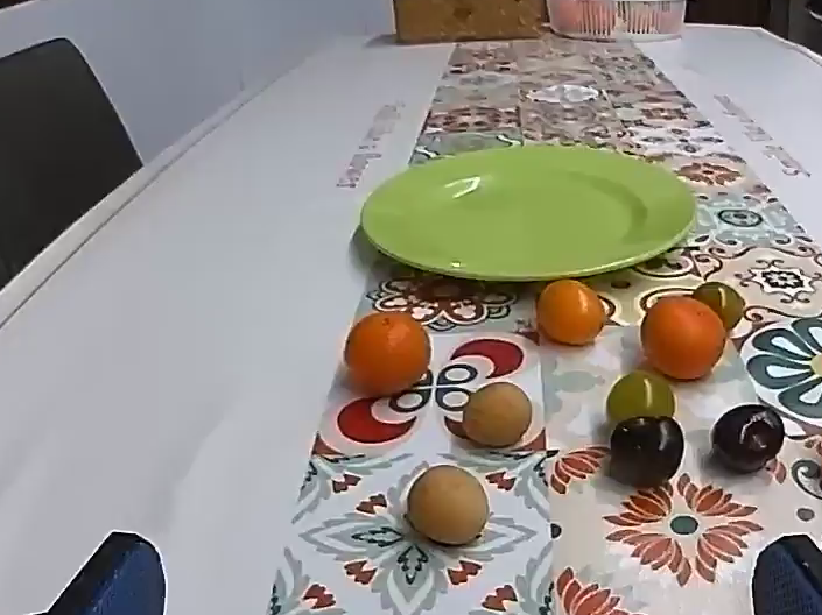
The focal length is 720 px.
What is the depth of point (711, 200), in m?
0.489
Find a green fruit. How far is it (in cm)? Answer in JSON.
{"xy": [639, 398], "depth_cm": 27.6}
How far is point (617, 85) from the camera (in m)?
0.802
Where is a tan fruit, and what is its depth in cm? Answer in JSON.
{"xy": [447, 503], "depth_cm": 24.0}
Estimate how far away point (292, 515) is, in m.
0.265
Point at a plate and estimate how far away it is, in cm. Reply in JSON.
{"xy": [528, 212], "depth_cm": 47.9}
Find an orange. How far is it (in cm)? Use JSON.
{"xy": [388, 352], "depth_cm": 31.2}
